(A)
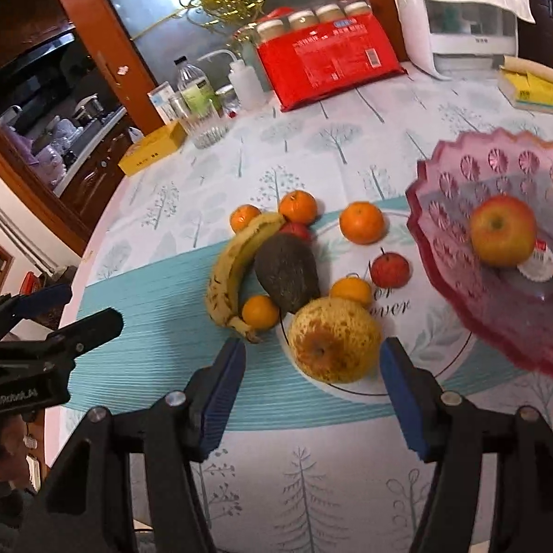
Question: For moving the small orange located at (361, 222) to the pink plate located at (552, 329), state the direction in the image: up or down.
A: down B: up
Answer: A

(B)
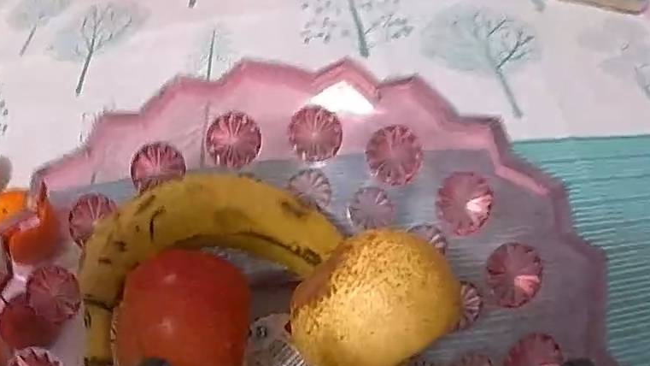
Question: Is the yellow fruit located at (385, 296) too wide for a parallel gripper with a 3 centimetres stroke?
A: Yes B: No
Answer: A

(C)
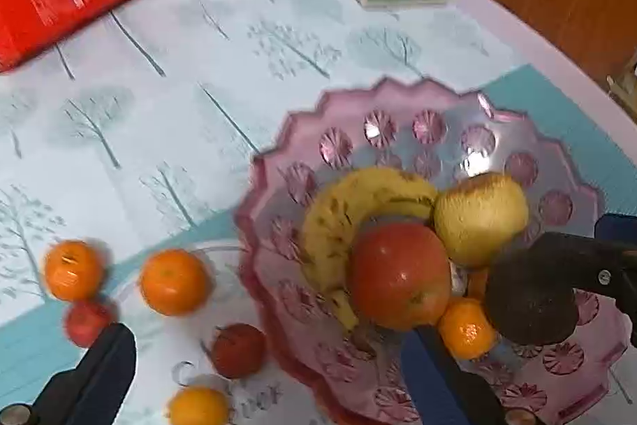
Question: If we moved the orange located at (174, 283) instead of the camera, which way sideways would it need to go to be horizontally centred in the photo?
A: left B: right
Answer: B

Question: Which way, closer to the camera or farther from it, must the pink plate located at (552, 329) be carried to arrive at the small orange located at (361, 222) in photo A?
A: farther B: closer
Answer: A

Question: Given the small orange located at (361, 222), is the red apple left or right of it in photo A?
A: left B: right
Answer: B

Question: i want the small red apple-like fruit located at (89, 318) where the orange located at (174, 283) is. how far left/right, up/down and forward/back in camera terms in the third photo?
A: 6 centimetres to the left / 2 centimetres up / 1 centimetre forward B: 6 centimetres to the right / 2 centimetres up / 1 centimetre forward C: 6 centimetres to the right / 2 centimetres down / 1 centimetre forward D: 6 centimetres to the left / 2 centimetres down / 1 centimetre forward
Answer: B

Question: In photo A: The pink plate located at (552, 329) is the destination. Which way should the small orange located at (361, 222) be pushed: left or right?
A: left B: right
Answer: B

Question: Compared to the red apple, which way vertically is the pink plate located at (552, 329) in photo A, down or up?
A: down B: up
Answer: A

